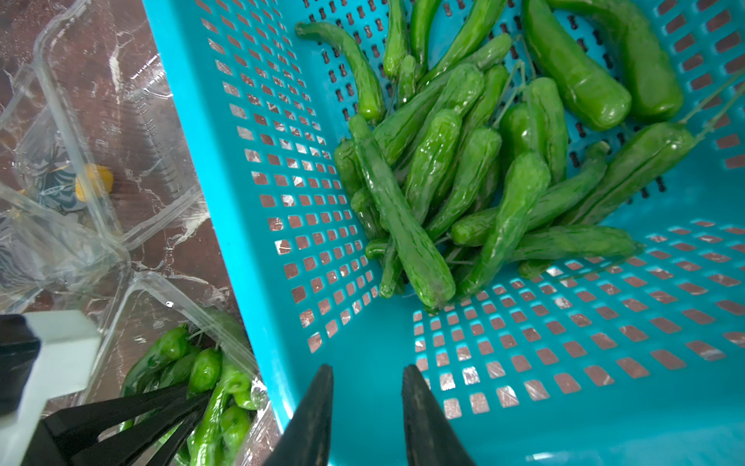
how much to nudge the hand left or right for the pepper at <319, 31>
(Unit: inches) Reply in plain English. Measured left/right from the fingertips, the pepper at <319, 31> sits 1.4 in left.
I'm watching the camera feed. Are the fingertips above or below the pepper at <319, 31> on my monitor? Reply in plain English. In the frame, the fingertips are below the pepper at <319, 31>.
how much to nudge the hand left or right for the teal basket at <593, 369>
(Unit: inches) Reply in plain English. Measured left/right from the fingertips, the teal basket at <593, 369> sits 3.4 in right.
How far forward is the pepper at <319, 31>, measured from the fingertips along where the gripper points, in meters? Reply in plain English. Along the gripper's pointing direction, the pepper at <319, 31> lies ahead of the fingertips by 0.169 m.
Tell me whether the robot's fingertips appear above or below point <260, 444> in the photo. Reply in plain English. The robot's fingertips appear above point <260, 444> in the photo.
